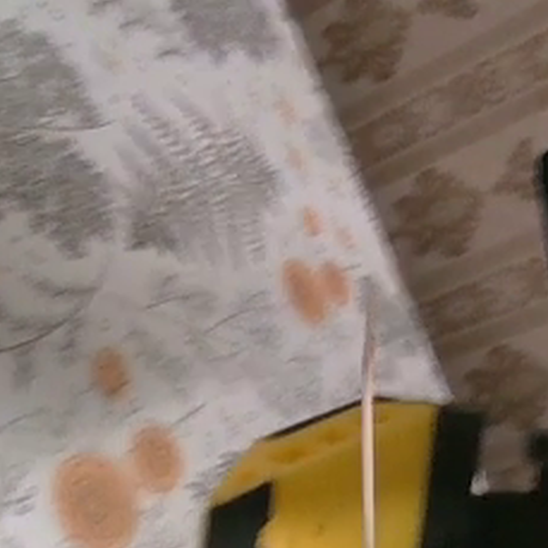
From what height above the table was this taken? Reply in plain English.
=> The lens's height over the table is 24 cm.
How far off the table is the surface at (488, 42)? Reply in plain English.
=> Measured up from the table, the surface at (488, 42) is at 10 cm.
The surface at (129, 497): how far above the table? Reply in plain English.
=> The surface at (129, 497) is 0 cm above the table.
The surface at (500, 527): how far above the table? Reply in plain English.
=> The surface at (500, 527) is 16 cm above the table.
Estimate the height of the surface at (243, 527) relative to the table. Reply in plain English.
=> Measured up from the table, the surface at (243, 527) is at 13 cm.
